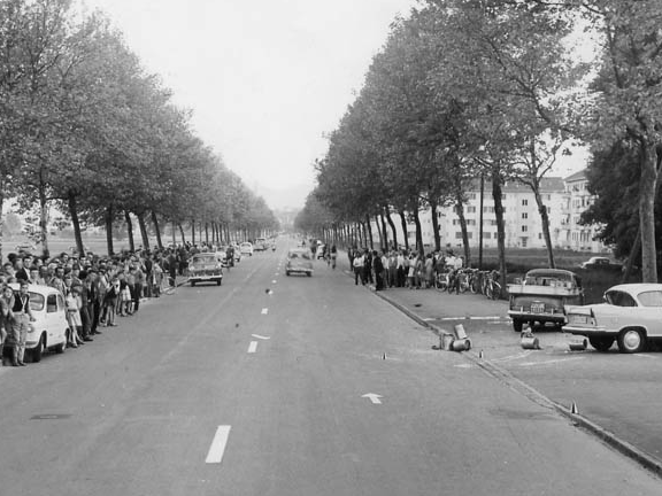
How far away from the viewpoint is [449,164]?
40441mm

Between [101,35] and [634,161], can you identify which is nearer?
[101,35]

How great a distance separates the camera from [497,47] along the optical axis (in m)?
27.5

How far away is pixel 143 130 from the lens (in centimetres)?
4142

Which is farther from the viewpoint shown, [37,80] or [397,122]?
[397,122]

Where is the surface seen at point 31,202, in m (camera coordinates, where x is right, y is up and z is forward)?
(-11.86, 1.80, 37.48)

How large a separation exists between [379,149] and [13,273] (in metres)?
31.4

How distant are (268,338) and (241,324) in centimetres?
424

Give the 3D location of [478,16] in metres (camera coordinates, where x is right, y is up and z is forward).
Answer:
(4.31, 6.76, 27.61)

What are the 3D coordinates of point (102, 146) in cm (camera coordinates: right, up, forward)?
(-872, 389, 3617)

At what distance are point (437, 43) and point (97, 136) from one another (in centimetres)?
1254

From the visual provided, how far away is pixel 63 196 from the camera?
1669 inches

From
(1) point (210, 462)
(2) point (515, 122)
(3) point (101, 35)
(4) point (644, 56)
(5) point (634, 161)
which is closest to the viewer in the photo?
(1) point (210, 462)

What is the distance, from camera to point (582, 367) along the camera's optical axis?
18.7 metres

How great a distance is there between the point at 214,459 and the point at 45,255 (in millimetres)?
24636

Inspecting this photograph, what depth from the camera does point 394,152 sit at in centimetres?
4331

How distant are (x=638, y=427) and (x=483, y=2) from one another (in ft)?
52.8

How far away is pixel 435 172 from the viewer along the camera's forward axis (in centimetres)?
4328

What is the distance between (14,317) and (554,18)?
15965 mm

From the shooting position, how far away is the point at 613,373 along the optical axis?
58.1 ft

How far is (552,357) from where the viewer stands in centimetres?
2063

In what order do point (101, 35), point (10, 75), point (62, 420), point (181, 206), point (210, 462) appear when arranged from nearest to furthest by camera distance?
point (210, 462), point (62, 420), point (10, 75), point (101, 35), point (181, 206)
